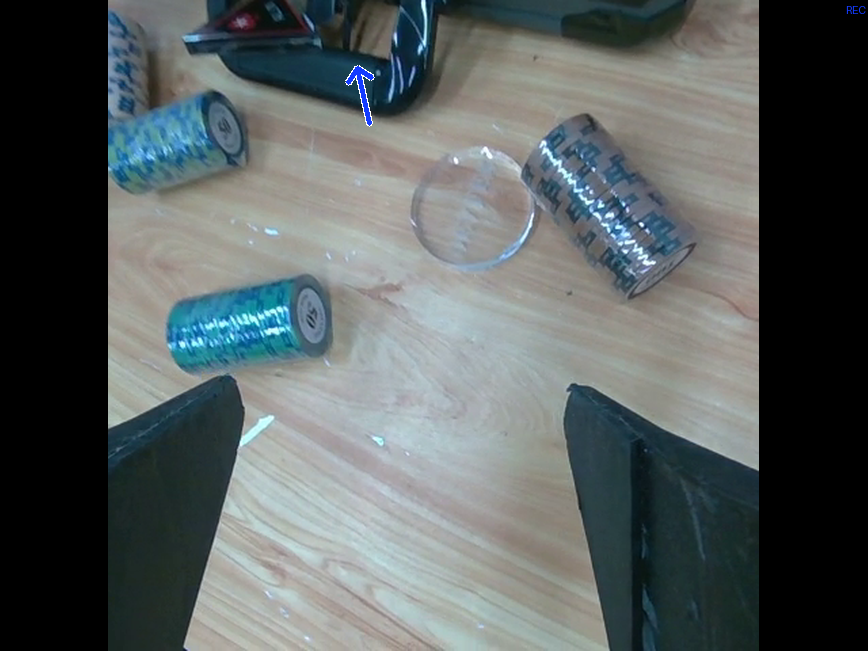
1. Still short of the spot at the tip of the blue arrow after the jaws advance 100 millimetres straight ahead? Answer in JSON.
{"answer": true}
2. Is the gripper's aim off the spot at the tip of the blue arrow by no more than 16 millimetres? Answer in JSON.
{"answer": false}
